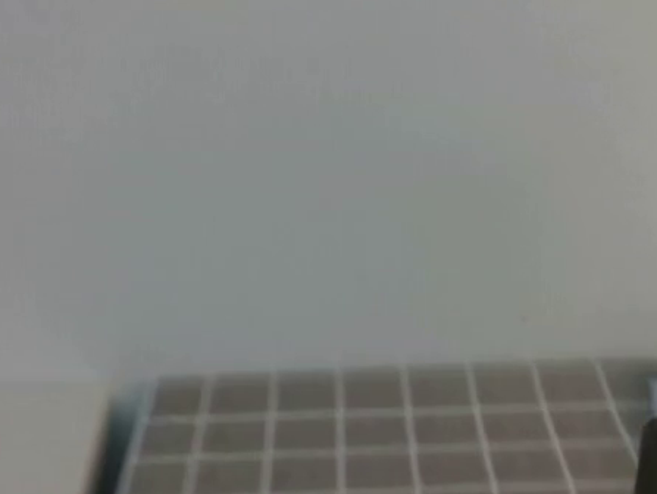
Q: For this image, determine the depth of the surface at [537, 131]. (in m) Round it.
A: Roughly 0.58 m
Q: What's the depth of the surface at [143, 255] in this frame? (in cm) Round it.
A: Roughly 64 cm
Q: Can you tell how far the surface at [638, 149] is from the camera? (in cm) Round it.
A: Roughly 59 cm
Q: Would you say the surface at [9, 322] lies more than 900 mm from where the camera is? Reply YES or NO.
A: NO
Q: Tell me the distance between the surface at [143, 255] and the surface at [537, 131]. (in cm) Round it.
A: Roughly 29 cm
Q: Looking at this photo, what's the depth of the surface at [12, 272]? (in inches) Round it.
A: Roughly 26 in
